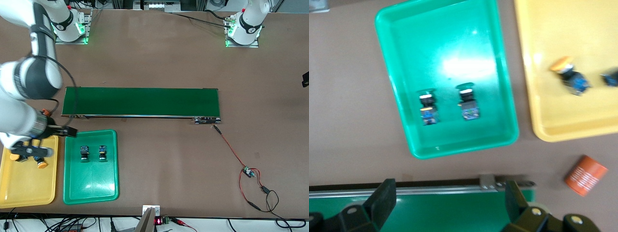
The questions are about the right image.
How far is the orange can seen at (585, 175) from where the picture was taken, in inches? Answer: 15.7
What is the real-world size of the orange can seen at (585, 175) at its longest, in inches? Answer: 3.2
